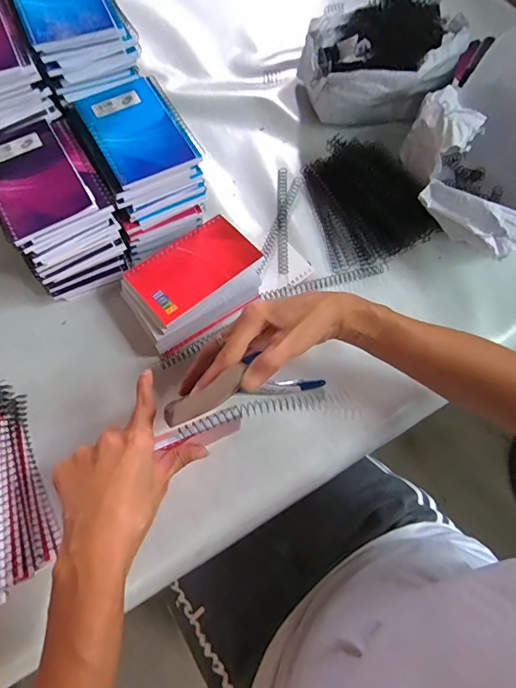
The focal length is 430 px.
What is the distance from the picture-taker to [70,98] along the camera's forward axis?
1.482 ft

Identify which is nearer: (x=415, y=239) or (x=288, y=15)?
(x=415, y=239)

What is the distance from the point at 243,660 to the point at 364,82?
69.5cm

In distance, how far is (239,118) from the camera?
624mm

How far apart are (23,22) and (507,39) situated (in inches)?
20.10

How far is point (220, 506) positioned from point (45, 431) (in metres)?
0.185

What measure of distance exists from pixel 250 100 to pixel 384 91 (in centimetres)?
20.0

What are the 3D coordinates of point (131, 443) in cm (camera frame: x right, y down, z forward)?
(-9.5, 7.5, 32.3)

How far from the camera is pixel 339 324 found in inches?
15.06

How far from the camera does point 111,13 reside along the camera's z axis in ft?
1.407

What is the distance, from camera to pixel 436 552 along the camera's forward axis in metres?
0.447

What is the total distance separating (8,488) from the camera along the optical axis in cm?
34.2

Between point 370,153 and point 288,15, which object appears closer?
point 370,153

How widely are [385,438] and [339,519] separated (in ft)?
0.504

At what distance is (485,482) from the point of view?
3.986ft

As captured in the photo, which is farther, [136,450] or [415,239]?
[415,239]

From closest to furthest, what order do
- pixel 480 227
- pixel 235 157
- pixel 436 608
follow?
pixel 436 608 → pixel 480 227 → pixel 235 157

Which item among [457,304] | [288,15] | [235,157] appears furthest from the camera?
[288,15]

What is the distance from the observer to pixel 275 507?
1.400 ft

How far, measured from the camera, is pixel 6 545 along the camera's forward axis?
321 mm

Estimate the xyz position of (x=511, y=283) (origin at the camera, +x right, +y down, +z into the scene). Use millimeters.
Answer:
(318, -75, 540)

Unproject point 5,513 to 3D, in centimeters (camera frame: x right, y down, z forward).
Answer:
(-19.4, 13.0, 33.0)

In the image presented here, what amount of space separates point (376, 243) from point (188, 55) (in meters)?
0.432
